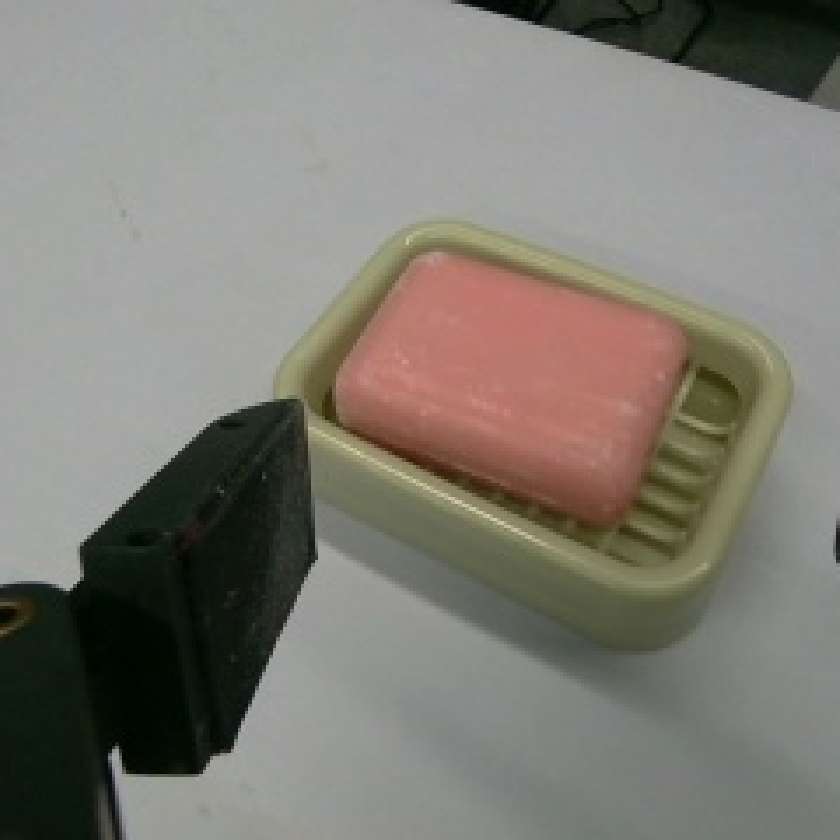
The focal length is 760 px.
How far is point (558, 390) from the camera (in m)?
0.177
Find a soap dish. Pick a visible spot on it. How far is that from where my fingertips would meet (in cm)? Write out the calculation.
Where the fingertips would meet: at (573, 464), depth ≈ 11.2 cm
Soap dish: at (621, 579), depth ≈ 16.7 cm
Forward = object depth - fingertip depth = 16.7 - 11.2 = 5.5 cm
Right of the fingertips ≈ 1.5 cm
Down from the fingertips ≈ 2.8 cm
Straight-line distance = sqrt(forward^2 + right^2 + down^2) = sqrt(5.5^2 + 1.5^2 + 2.8^2) = 6.4 cm
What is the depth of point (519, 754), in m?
0.178
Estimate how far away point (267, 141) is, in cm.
30.1
